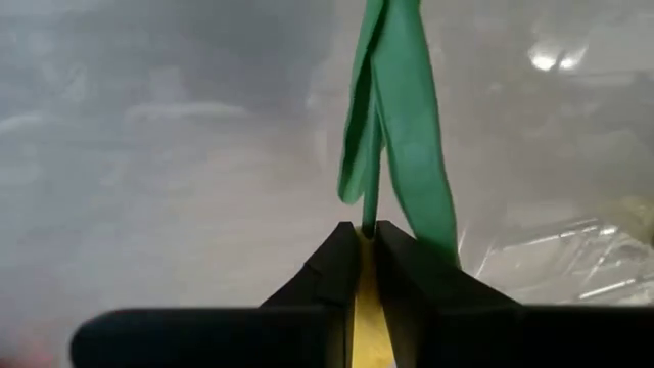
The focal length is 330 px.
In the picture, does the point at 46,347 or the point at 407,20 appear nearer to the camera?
the point at 407,20

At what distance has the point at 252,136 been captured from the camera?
0.145 meters

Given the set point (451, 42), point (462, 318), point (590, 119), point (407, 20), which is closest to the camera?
point (462, 318)

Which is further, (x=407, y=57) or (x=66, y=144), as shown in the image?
(x=66, y=144)

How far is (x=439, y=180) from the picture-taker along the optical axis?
0.098m

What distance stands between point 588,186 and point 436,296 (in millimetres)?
259

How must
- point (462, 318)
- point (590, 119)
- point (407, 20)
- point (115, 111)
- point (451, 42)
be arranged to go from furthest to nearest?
point (590, 119)
point (451, 42)
point (115, 111)
point (407, 20)
point (462, 318)

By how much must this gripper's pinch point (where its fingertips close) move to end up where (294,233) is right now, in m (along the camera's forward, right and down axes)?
(0.075, -0.028, 0.010)

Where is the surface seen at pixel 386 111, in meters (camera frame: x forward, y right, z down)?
(0.095, 0.017, -0.020)

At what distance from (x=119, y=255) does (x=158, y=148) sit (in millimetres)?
61

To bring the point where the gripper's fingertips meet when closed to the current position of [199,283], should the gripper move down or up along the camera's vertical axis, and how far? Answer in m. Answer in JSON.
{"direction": "down", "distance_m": 0.038}

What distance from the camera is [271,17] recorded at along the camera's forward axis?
0.400 feet

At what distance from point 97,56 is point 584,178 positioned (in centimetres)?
29.8

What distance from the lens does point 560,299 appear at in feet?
1.147

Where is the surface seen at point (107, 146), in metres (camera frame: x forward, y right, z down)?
(0.129, -0.085, -0.014)

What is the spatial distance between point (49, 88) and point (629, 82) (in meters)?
0.293

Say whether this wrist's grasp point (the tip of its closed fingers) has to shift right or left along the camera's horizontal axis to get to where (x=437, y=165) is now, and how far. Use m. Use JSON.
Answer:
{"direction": "right", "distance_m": 0.022}

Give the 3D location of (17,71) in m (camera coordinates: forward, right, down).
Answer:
(0.108, -0.101, -0.036)

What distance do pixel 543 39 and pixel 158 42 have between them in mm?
175

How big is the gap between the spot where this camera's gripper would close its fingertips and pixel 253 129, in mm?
68

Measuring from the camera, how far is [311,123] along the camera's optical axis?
15.0 cm

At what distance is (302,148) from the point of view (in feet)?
0.512

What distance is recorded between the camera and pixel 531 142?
20.2cm

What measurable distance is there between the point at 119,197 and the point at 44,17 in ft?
0.229

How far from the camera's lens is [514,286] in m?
0.302

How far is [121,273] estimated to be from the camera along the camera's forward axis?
0.163m

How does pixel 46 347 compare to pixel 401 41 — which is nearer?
pixel 401 41
